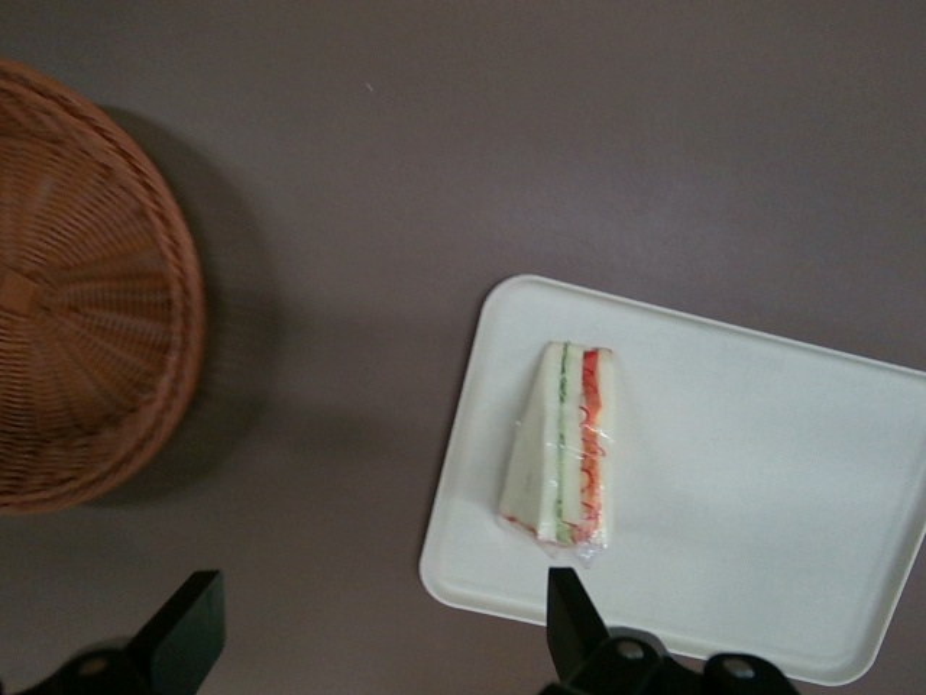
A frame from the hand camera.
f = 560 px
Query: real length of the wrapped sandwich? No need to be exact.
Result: roughly 14 centimetres
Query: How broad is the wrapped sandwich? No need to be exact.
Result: roughly 7 centimetres
